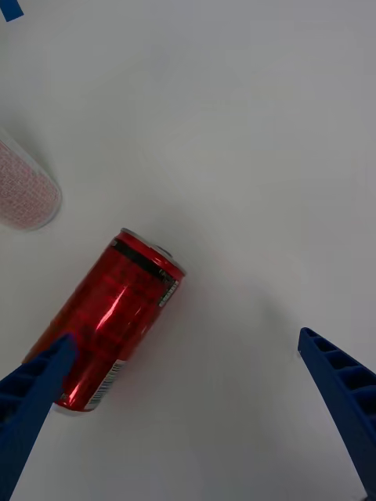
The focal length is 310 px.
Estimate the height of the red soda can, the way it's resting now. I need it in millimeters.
52
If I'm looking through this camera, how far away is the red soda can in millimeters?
173
